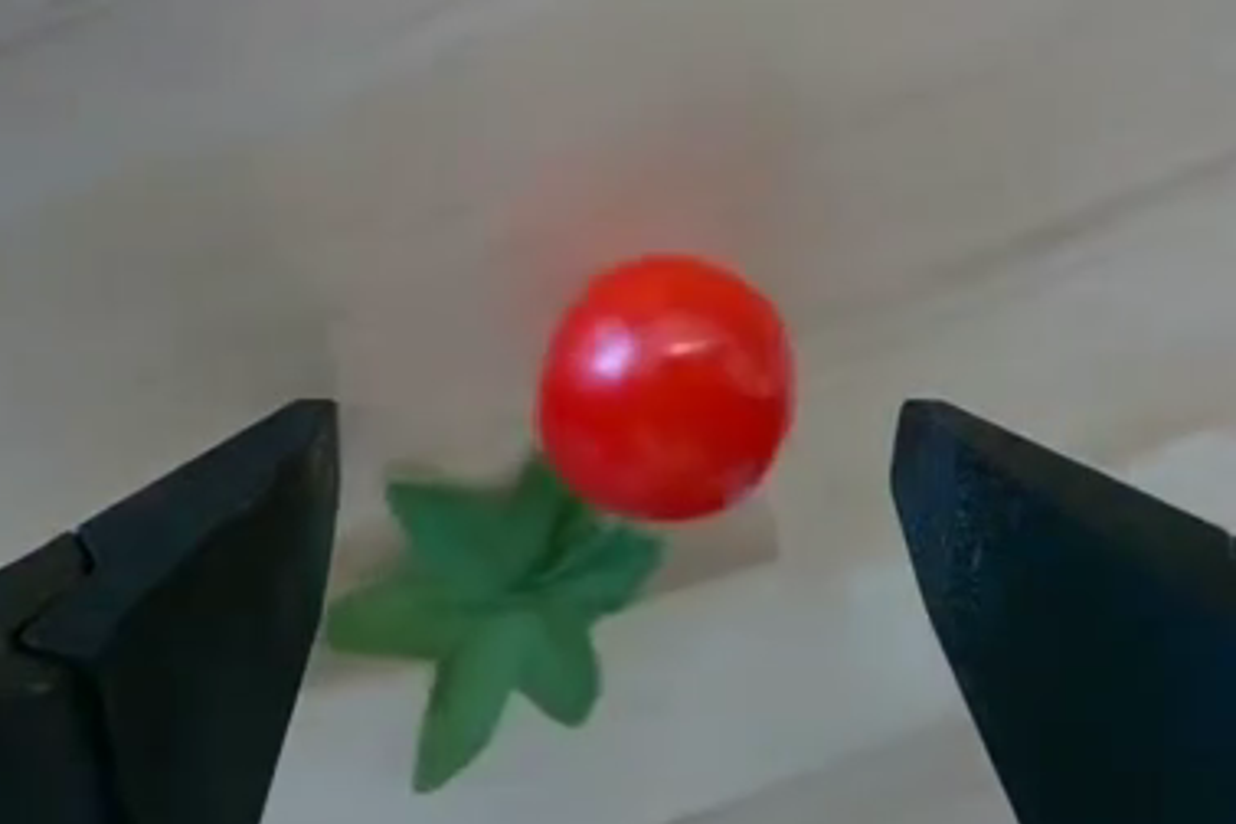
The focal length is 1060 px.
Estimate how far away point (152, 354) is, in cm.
10.3
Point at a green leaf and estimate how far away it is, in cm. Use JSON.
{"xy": [560, 668], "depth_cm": 13.2}
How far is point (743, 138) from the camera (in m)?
0.105
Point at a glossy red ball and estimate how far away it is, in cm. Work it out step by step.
Location: (662, 403)
Endpoints: (663, 256), (663, 518)
Size in pixels = 518 − 256 = 262 px
Real size ≈ 2.5 cm
Distance from the camera = focal length × real size ÷ size in pixels = 1060 × 2.5 ÷ 262 = 10.1 cm
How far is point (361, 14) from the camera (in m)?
0.090
